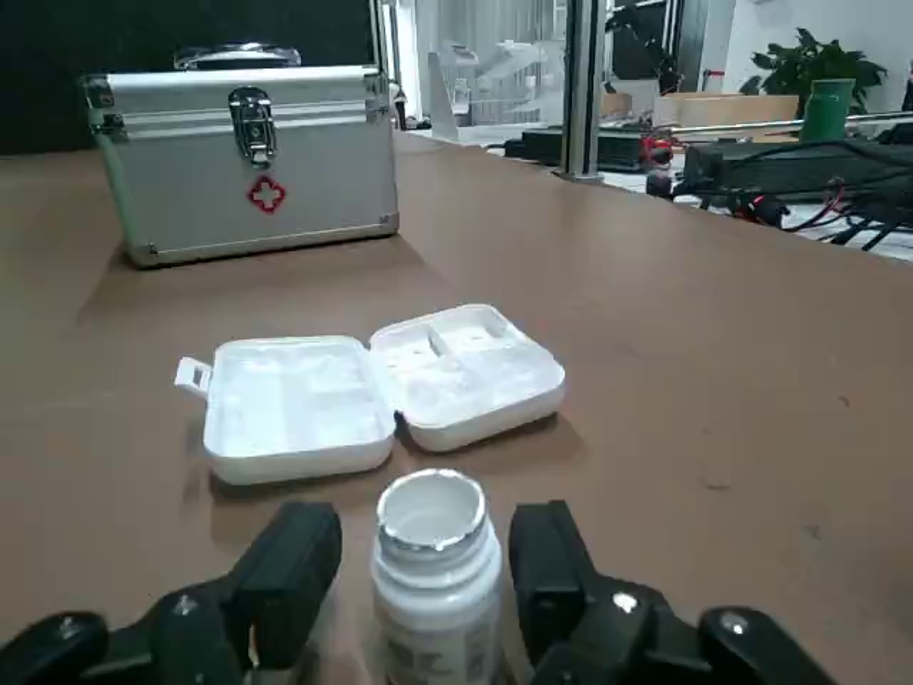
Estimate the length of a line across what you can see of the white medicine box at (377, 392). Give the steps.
Physical size: about 15.3 cm
Edges: (206, 420), (560, 364)
Size in pixels = sqrt((560 - 206)^2 + (420 - 364)^2) = 358 px
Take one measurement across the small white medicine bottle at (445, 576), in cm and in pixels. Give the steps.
Physical size: about 3.1 cm
Edges: (373, 576), (501, 576)
Size in pixels = 501 - 373 = 128 px
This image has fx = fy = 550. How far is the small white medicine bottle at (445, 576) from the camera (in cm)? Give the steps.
Distance from the camera = focal length * physical size / size in pixels = 550 * 3.1 / 128 = 13.3 cm
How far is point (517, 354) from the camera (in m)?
0.27
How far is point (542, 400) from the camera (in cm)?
24.0
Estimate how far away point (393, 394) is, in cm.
25.5
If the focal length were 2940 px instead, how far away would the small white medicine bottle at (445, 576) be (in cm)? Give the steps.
Distance from the camera = focal length * physical size / size in pixels = 2940 * 3.1 / 128 = 71.2 cm
